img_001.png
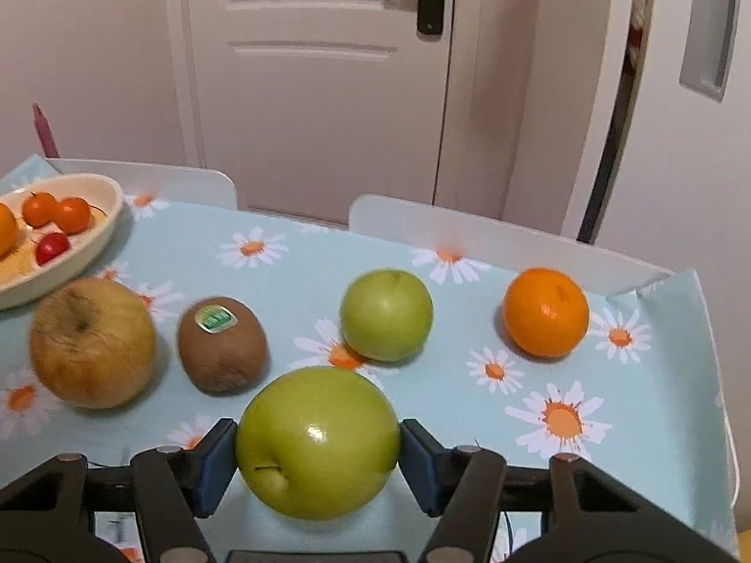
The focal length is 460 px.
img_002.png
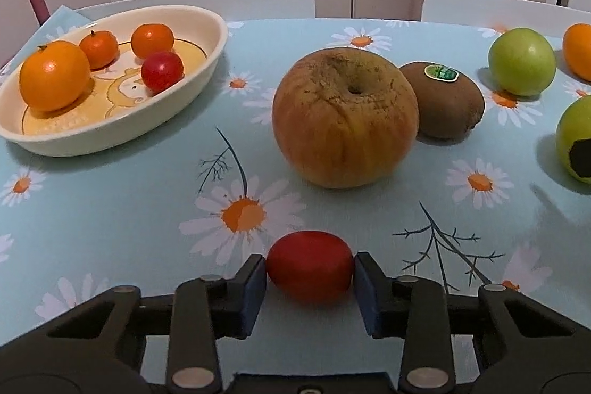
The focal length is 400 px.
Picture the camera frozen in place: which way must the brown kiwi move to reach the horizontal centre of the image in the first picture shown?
right
